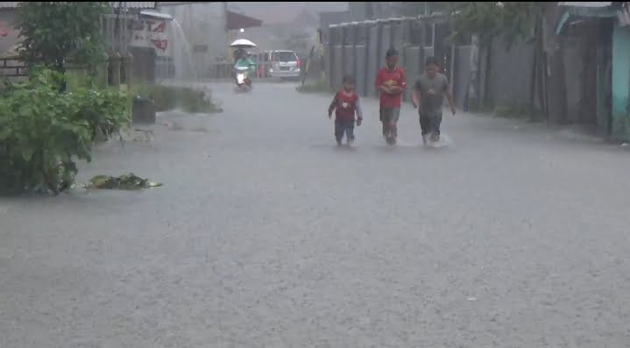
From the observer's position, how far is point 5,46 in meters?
23.7

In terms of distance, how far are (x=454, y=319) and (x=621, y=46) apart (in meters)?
13.5

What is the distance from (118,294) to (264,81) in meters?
45.9

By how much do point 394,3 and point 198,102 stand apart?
2312cm

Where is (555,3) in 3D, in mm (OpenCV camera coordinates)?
(943, -669, 4457)

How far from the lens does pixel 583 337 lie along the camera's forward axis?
620 centimetres

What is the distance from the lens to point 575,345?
6.02 meters

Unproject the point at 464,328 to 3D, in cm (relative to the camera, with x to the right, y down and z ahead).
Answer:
(84, 86, 636)

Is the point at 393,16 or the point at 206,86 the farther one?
the point at 206,86

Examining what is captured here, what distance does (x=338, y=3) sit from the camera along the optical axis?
14.1 ft

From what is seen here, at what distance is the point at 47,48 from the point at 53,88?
6.70 meters

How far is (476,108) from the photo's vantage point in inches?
1117

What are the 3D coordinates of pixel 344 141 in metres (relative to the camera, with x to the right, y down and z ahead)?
(0.50, -0.54, 19.00)

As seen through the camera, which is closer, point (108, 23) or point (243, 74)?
point (108, 23)

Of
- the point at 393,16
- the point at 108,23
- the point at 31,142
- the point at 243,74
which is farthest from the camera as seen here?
the point at 243,74

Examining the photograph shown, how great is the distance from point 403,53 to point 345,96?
17519mm

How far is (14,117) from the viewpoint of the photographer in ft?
36.0

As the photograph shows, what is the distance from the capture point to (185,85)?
98.3 ft

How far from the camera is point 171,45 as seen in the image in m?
31.8

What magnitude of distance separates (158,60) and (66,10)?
59.6 feet

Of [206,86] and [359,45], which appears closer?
[206,86]

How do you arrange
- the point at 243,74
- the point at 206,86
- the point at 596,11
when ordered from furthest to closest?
1. the point at 243,74
2. the point at 206,86
3. the point at 596,11

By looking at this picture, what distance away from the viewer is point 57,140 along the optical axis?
11117mm
